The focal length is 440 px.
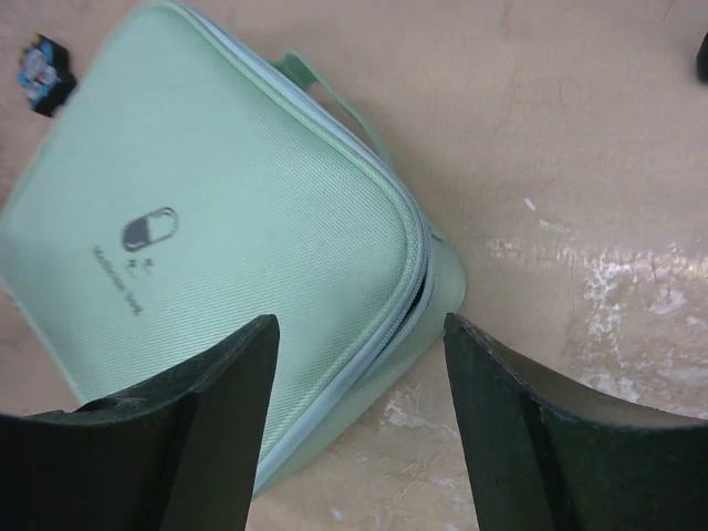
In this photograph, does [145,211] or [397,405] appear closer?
[145,211]

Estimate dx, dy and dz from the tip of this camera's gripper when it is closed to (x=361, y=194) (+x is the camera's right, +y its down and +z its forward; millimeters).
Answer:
(1, -52, 42)

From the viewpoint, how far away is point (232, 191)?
21.6 cm

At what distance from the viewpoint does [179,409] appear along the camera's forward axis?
2.85 inches

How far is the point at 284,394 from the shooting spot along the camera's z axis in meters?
0.20

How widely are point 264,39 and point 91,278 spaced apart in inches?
8.73

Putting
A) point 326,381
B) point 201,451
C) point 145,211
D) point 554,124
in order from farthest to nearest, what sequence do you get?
point 554,124, point 145,211, point 326,381, point 201,451

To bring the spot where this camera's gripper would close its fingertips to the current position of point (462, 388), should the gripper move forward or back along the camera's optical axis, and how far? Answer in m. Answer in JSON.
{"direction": "back", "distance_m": 0.029}

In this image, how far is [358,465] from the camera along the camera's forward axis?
0.28 meters

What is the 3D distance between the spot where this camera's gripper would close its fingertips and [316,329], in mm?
51

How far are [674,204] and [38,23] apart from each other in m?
0.59

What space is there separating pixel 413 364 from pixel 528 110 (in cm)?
17.1

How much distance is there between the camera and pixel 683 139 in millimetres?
230

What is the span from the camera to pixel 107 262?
241mm

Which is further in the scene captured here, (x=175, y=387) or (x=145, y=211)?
(x=145, y=211)

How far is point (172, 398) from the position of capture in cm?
7.6

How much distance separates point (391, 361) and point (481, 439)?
0.12 metres

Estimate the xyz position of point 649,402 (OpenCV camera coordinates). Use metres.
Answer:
(0.152, 0.069, 0.227)

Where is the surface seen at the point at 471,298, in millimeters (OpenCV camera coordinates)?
(66, 16, 265)

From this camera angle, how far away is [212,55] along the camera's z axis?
0.754ft

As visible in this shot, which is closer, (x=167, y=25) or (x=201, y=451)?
(x=201, y=451)

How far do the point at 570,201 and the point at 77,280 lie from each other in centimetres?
28.8

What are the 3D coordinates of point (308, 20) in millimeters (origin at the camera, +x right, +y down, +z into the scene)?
(-41, -189, 324)

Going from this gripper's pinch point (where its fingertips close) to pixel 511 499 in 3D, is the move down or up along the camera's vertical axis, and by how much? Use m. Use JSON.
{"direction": "down", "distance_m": 0.025}

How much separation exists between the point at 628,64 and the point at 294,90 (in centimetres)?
18.7

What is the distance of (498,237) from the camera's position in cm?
26.2

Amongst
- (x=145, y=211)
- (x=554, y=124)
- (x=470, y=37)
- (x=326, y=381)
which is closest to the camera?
(x=326, y=381)
